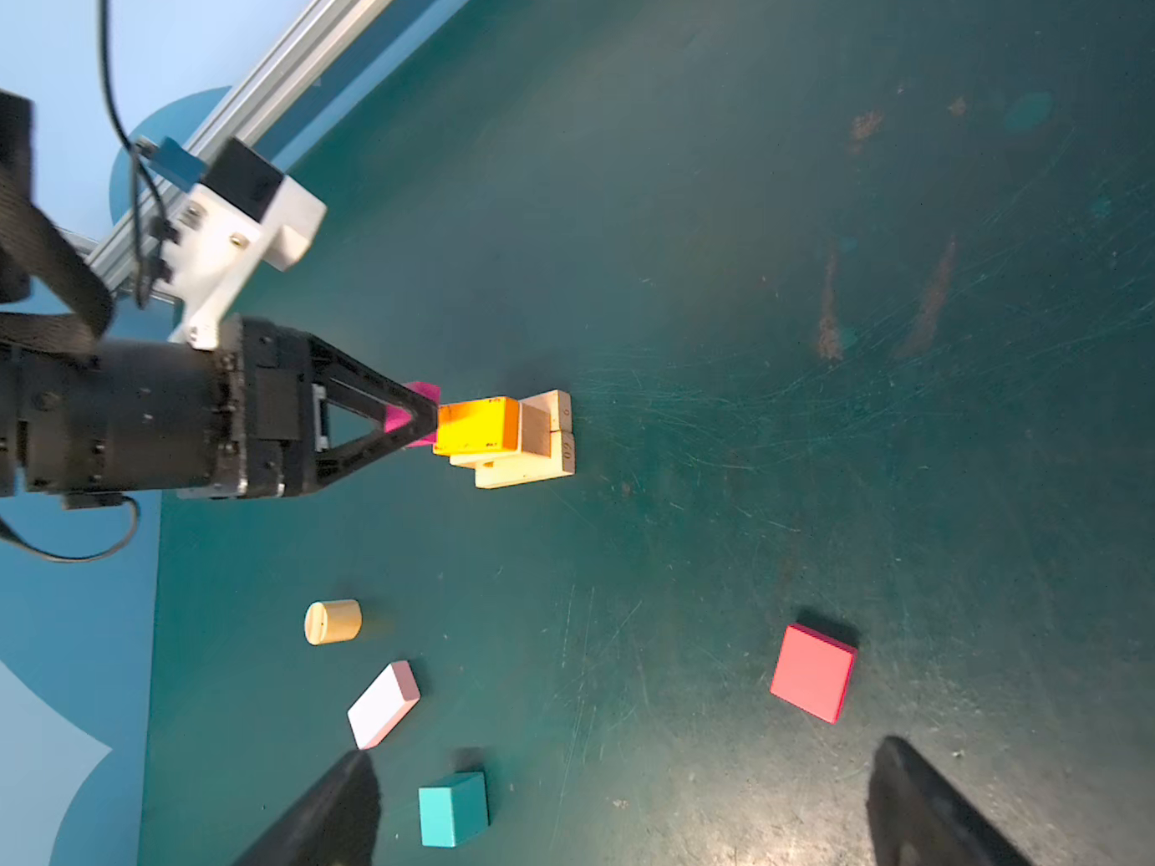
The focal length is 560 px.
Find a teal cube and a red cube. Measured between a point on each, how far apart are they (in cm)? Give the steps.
Teal cube: at (450, 800), depth ≈ 34.2 cm
Red cube: at (817, 660), depth ≈ 25.5 cm
Offset across the image ≈ 22.0 cm
Depth offset = 34.2 - 25.5 = 8.7 cm
Straight-line distance = sqrt(offset across the image^2 + depth offset^2) = sqrt(22.0^2 + 8.7^2) = 23.7 cm
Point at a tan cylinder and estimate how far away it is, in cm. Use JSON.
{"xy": [333, 618], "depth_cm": 43.7}
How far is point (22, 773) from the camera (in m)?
0.577
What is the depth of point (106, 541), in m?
0.659
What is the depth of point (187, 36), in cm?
50.5
